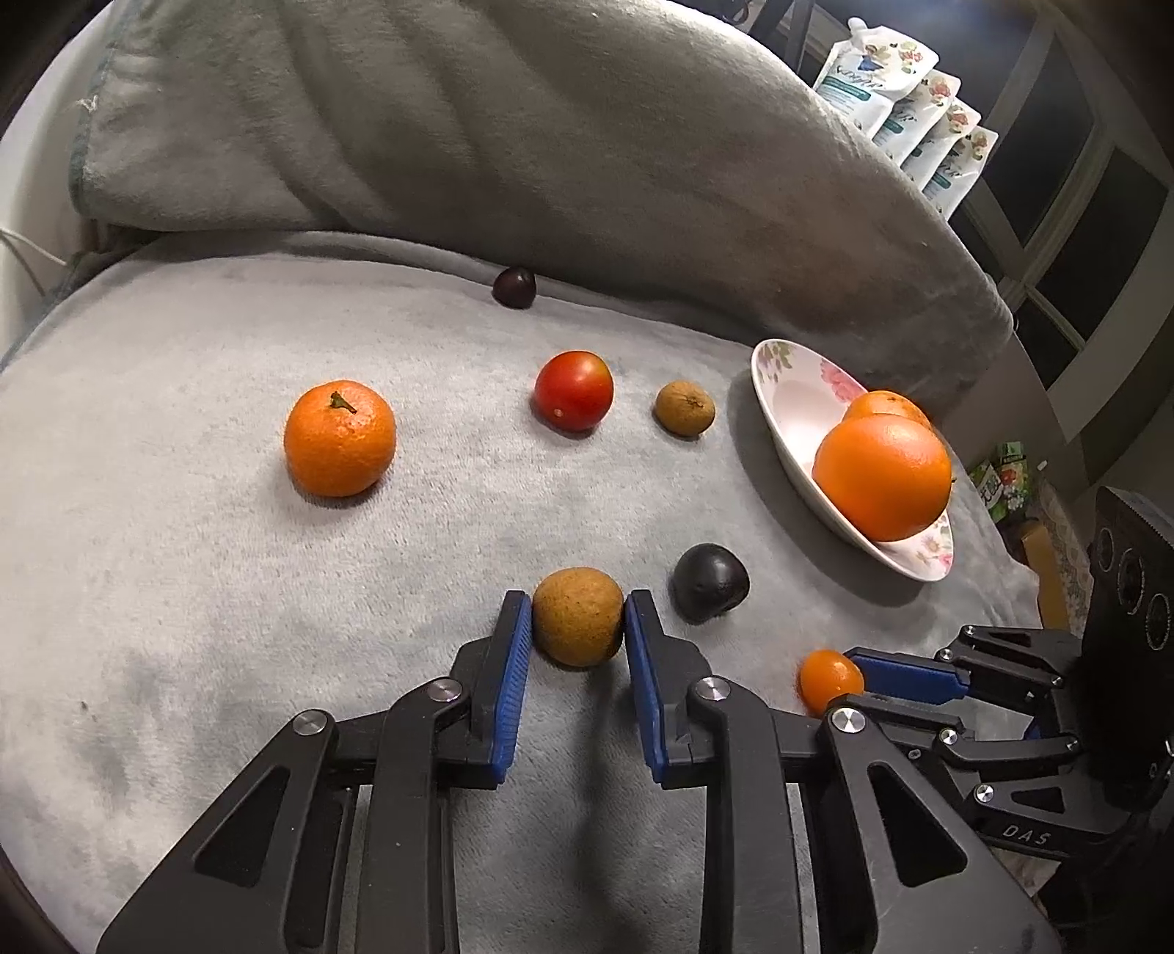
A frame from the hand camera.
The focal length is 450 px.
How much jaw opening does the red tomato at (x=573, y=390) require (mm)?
31 millimetres
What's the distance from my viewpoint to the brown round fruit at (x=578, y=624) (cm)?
11.5 centimetres
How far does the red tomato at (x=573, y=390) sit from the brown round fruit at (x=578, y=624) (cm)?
9.2 centimetres
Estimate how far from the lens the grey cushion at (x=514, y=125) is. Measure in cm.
16.5 centimetres
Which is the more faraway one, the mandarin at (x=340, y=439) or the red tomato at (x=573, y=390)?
the red tomato
